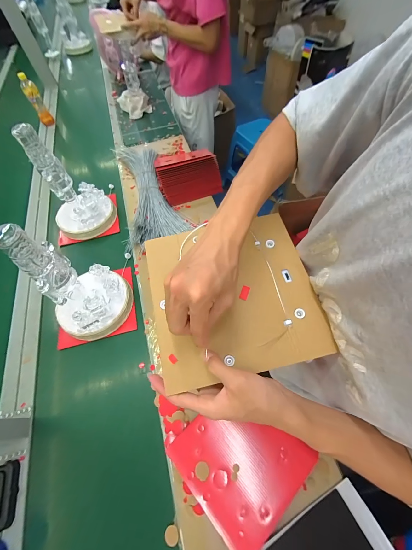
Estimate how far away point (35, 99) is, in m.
1.163
